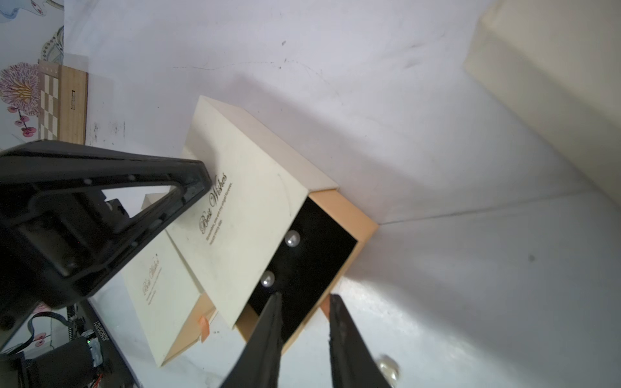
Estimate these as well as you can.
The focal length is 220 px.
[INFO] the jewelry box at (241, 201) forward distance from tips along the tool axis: 0.037 meters.
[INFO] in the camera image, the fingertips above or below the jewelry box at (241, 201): Below.
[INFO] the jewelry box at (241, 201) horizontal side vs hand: Left.
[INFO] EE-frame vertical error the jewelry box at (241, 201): Up by 0.030 meters.
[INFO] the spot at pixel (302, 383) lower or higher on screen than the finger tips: Lower.
